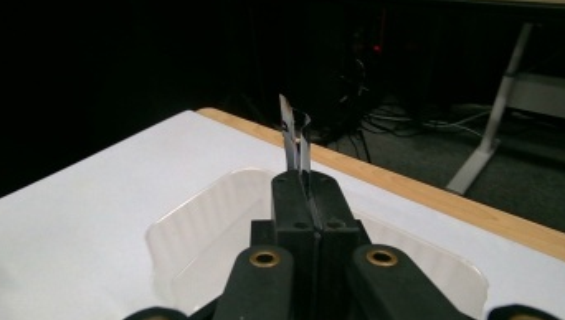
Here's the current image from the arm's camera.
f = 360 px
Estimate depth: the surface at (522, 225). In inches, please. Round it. Depth: 17 inches.
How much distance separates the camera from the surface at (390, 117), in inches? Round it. Estimated at 79 inches.
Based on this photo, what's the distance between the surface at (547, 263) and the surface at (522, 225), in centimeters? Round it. The distance is about 8 centimeters.
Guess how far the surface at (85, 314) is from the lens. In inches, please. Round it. It's 13 inches away.
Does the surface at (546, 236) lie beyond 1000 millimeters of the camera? nope
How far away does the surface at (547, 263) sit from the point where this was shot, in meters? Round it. I'd estimate 0.36 meters.
